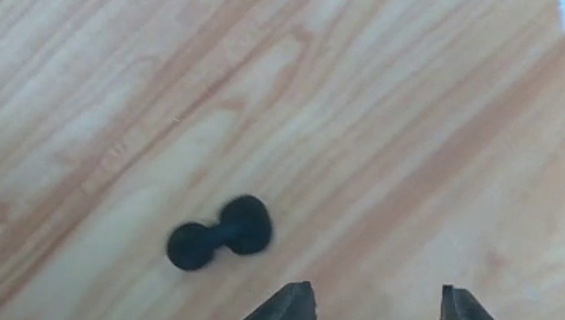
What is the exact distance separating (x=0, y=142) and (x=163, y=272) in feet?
0.161

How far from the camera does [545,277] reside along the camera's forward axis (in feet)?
0.637

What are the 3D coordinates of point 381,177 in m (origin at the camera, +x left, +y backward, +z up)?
(-0.028, -0.183, -0.005)

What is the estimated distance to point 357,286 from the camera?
188 mm

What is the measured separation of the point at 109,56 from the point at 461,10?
0.294 feet

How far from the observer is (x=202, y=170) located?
0.583 ft

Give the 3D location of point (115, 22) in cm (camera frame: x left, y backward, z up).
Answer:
(3.8, -17.0, 3.2)

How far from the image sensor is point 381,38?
0.176 meters

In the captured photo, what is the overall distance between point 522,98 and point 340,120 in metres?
0.053

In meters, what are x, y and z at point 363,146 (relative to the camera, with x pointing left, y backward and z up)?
(-0.023, -0.181, 0.004)

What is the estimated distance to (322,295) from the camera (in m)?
0.187

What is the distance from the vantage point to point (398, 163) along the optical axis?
18.3 centimetres

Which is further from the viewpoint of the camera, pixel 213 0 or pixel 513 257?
pixel 513 257

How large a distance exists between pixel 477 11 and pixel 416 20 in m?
0.017

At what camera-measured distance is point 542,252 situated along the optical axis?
7.57 inches

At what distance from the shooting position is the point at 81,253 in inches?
7.03

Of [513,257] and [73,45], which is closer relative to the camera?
[73,45]

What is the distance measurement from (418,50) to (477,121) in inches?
1.03

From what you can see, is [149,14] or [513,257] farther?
[513,257]

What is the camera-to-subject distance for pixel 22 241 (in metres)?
0.177

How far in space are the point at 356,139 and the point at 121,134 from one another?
2.32 inches
